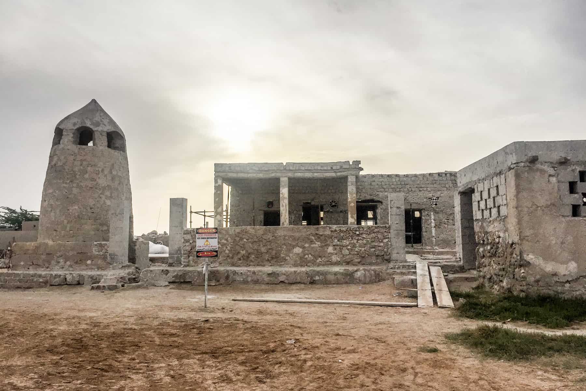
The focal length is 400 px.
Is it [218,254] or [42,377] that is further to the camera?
[218,254]

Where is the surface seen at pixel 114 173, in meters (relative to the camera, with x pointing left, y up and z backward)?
(6.42, 0.79, -14.23)

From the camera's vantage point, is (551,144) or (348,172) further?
(348,172)

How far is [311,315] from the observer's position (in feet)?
23.5

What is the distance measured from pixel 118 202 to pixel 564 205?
12827mm

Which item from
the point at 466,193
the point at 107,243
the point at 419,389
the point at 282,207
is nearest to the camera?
the point at 419,389

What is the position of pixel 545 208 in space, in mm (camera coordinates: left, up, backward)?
(-4701, -233, -7359)

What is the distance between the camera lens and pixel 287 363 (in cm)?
442

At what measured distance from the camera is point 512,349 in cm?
470

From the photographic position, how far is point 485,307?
721 cm

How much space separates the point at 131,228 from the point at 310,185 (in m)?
9.74

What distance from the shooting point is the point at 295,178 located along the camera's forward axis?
20.2m

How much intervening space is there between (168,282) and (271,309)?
5.02m

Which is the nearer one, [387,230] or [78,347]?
[78,347]

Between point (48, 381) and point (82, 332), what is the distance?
2.17 m

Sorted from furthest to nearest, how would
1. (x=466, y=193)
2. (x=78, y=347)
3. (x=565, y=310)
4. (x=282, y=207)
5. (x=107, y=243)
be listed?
(x=282, y=207)
(x=107, y=243)
(x=466, y=193)
(x=565, y=310)
(x=78, y=347)

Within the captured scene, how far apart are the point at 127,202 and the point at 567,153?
1256 centimetres

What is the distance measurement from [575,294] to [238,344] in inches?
240

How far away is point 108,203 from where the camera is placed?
13.9m

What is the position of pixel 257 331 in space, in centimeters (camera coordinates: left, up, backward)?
(54, -203, -588)

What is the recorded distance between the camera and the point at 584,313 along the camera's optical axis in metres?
6.43

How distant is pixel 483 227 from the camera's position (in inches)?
359

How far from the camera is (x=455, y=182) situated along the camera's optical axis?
1920 cm
